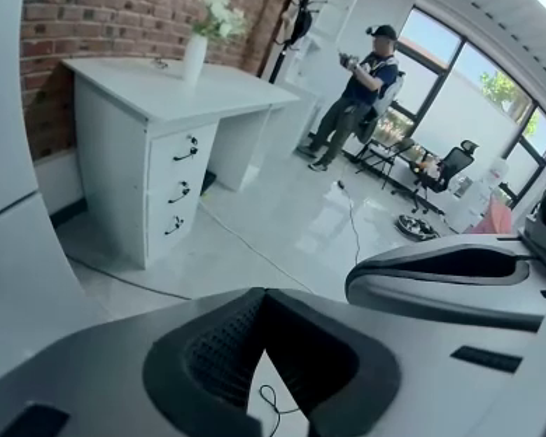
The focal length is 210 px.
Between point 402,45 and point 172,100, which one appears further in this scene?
point 402,45

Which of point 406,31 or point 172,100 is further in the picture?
point 406,31

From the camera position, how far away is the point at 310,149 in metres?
2.533

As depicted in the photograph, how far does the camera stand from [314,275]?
128.4 centimetres

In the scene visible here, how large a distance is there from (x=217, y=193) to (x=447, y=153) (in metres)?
3.666

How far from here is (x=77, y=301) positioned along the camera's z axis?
451 millimetres

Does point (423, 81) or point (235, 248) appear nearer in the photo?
point (235, 248)

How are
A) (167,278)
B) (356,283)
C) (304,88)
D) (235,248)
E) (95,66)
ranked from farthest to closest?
1. (304,88)
2. (235,248)
3. (167,278)
4. (95,66)
5. (356,283)

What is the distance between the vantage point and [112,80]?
437 millimetres

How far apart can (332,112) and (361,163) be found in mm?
1188

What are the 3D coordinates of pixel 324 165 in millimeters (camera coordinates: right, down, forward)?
(615, -616, 2439)

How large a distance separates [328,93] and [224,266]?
2.738 metres

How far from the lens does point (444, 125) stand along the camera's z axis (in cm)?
266.2

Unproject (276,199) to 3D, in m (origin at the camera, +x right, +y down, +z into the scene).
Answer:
(0.028, -0.148, 1.659)

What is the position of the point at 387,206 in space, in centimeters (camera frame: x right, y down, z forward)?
(140.1, -11.7, 245.5)

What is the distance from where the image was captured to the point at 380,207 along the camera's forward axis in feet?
7.729

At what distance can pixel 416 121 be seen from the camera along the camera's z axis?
279.2cm

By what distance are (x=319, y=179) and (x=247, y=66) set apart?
1358 mm

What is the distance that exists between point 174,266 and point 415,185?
3282mm

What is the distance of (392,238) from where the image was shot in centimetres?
195.9

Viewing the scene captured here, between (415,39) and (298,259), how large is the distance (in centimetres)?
353.3

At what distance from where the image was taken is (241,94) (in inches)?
30.93

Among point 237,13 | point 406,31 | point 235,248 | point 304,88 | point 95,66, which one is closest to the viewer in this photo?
point 95,66
